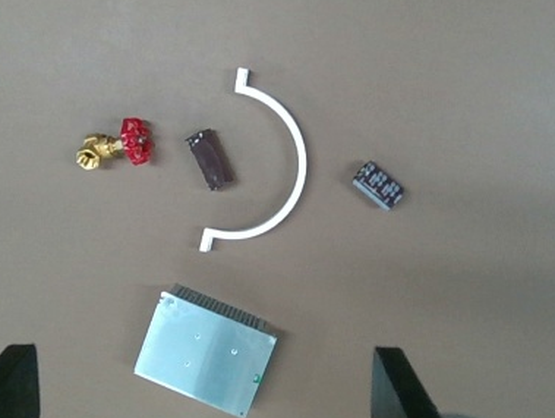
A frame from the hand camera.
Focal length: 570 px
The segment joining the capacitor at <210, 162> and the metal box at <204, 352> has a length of 0.20 m.
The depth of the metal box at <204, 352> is 0.61 m.
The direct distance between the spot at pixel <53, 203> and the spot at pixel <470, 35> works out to 0.49 m.
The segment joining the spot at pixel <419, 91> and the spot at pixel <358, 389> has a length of 0.33 m.
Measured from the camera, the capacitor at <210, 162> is 0.59 m away.
